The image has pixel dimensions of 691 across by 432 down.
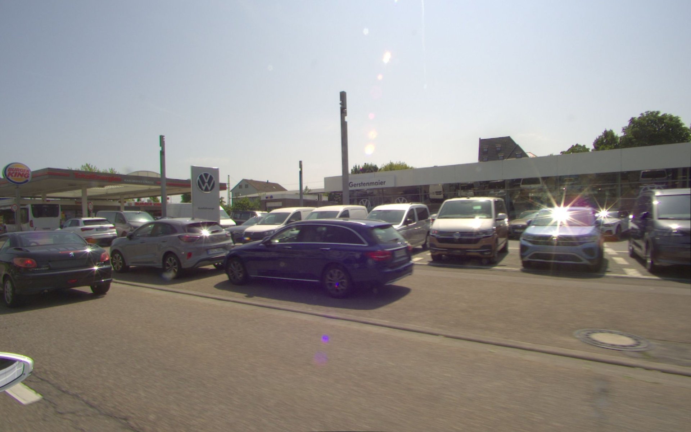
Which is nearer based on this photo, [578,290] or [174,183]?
[578,290]

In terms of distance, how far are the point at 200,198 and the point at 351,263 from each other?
1201cm

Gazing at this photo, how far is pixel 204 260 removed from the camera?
9345 mm

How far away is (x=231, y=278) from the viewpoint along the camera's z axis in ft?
27.3

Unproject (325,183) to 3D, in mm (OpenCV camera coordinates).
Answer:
(-1667, -3079, 28800)

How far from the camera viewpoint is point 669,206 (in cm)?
929

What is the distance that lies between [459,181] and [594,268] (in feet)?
49.4

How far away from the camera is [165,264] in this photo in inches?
375

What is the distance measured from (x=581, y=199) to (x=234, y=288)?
33704 millimetres

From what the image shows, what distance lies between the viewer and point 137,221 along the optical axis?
21027 mm

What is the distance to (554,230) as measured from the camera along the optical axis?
887 cm

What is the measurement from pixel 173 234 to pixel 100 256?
8.69 ft

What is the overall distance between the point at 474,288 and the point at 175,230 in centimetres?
769

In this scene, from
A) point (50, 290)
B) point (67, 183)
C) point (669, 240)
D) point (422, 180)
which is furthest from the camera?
point (67, 183)

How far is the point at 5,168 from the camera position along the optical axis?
29807 millimetres

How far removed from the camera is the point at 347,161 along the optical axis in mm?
18205

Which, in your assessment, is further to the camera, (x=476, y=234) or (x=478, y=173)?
(x=478, y=173)

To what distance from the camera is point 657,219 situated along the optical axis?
328 inches

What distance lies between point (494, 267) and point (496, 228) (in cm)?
122

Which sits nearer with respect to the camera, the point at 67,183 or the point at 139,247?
the point at 139,247

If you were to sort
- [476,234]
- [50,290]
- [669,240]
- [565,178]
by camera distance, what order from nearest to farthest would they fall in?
[50,290], [669,240], [476,234], [565,178]

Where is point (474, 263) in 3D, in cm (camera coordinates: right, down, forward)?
(379, 117, 1042)

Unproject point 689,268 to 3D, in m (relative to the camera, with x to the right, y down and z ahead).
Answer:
(7.20, 0.91, 7.40)
